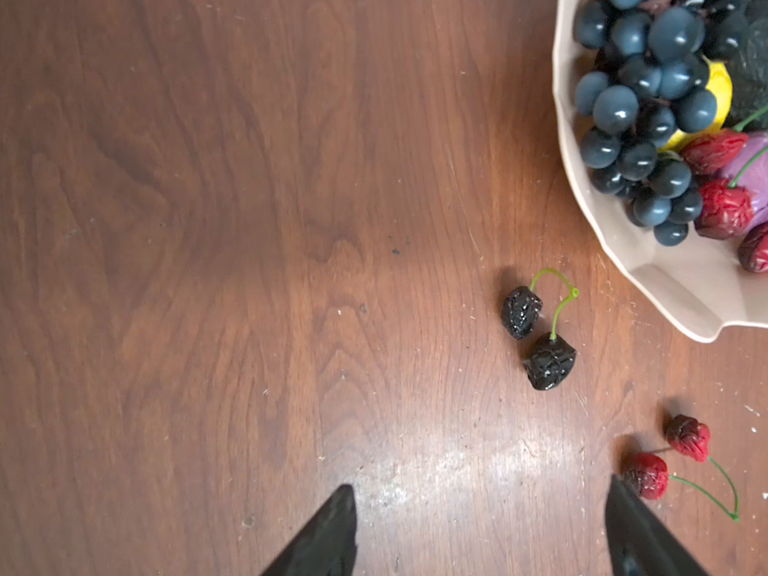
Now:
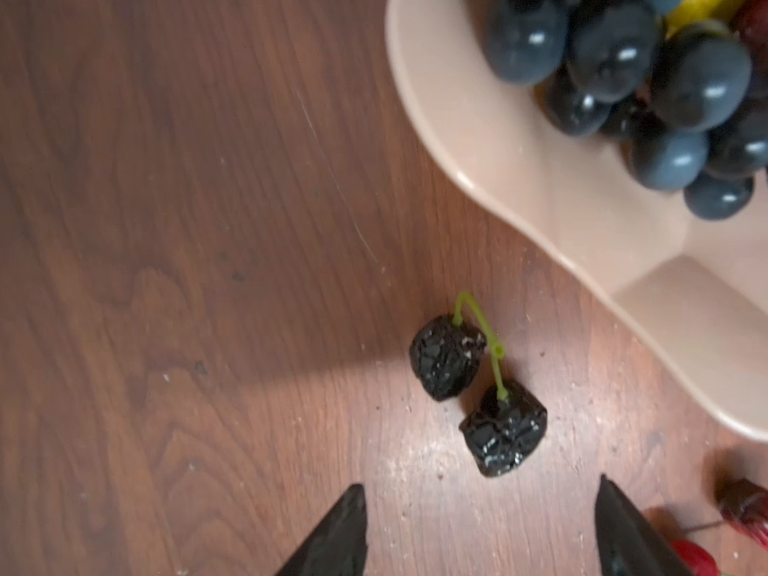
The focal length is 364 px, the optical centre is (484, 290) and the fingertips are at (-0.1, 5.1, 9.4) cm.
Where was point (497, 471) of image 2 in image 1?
[545, 386]
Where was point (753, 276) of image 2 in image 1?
[687, 278]
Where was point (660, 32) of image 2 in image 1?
[656, 156]
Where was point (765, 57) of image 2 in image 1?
[694, 170]
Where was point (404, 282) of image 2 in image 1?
[493, 267]
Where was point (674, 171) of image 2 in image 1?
[656, 216]
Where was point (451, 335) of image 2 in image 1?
[530, 296]
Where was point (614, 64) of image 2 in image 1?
[637, 166]
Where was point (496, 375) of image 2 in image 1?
[553, 323]
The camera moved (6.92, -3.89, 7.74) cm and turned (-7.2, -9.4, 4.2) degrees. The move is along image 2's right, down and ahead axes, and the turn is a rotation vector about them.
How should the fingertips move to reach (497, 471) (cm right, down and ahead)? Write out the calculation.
Match in image 1: (545, 386)
Lens distortion: small
With the camera's turn undone = (545, 386) rotated by (7.2, 9.4, -4.2) degrees = (612, 334)
Disparity in y = 334 - 471 = -137 px
Pixels from centre = 334 - 290 = 44 px
Depth = (focal length * move down - pixels from centre * move ahead) / disparity = (364 * (-3.89) - 44 * 7.74) / (-137) = (-1415.96 - 340.56) / (-137) = -1756.52 / (-137) = 12.8 cm
Right of the camera ≈ 0.5 cm
Down from the camera ≈ 5.9 cm
Offset = (right, down, depth) - fingertips = (0.5, 5.9, 12.8) - (-0.1, 5.1, 9.4) = (0.6, 0.8, 3.4) cm
If I closed now, would that point be between the fingertips? no
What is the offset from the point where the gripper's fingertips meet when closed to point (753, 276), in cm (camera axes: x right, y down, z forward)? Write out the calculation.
Match in image 1: (687, 278)
Lens distortion: small
With the camera's turn undone = (687, 278) rotated by (7.2, 9.4, -4.2) degrees = (775, 208)
Disparity in y = 208 - 276 = -68 px
Pixels from centre = 208 - 290 = -82 px
Depth = (focal length * move down - pixels from centre * move ahead) / disparity = (364 * (-3.89) - (-82) * 7.74) / (-68) = (-1415.96 - (-634.68)) / (-68) = -781.28 / (-68) = 11.5 cm
Right of the camera = (x - centre x) * depth / focal length = (753 - 484) * 11.5 / 364 = 8.5 cm
Down from the camera = (y - centre y) * depth / focal length = (276 - 290) * 11.5 / 364 = -0.4 cm
Offset = (right, down, depth) - fingertips = (8.5, -0.4, 11.5) - (-0.1, 5.1, 9.4) = (8.6, -5.5, 2.1) cm
If I closed now, would that point be between the fingertips? no
